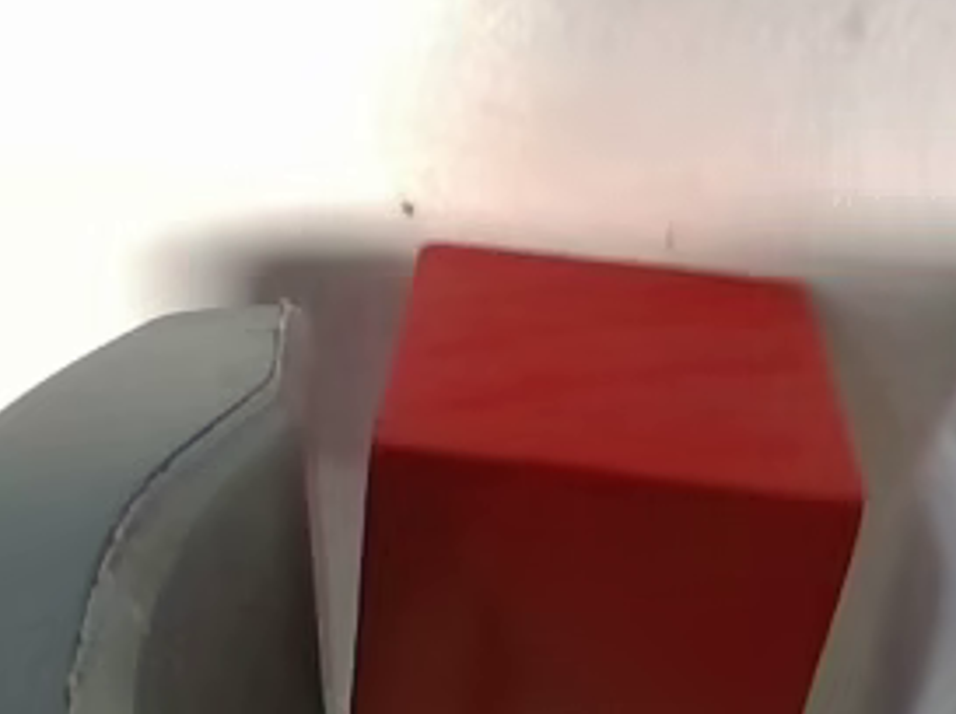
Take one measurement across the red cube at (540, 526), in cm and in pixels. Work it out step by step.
Physical size ≈ 3.7 cm
Edge pixels: (371, 500), (841, 574)
Size in the image = √((841 − 371)² + (574 − 500)²) = 476 px
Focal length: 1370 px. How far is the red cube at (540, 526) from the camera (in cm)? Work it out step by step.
Distance from the camera = focal length × physical size ÷ size in the image = 1370 × 3.7 ÷ 476 = 10.6 cm
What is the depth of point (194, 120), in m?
0.141
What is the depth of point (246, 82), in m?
0.137
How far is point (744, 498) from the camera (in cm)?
10.6
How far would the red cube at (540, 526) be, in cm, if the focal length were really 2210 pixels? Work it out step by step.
Distance from the camera = focal length × physical size ÷ size in the image = 2210 × 3.7 ÷ 476 = 17.2 cm
